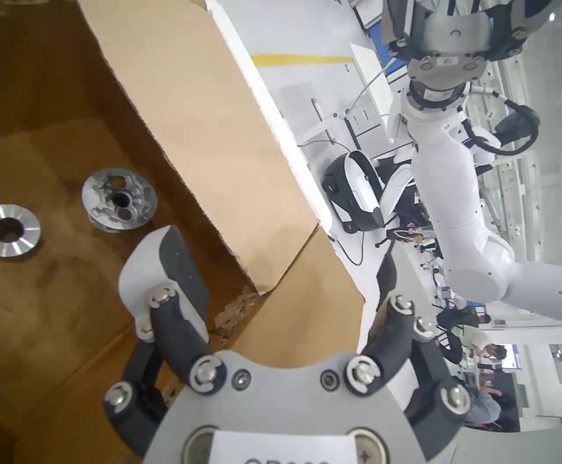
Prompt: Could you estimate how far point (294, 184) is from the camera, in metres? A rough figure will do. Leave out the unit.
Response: 0.22

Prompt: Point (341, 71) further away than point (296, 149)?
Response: yes

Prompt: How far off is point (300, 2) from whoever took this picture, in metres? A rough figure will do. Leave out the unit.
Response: 2.38

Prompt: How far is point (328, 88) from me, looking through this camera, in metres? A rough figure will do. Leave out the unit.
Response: 2.46

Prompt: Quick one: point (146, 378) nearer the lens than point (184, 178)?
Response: yes

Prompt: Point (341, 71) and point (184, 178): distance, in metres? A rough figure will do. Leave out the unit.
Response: 3.68

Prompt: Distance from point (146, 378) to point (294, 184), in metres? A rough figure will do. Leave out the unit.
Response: 0.19

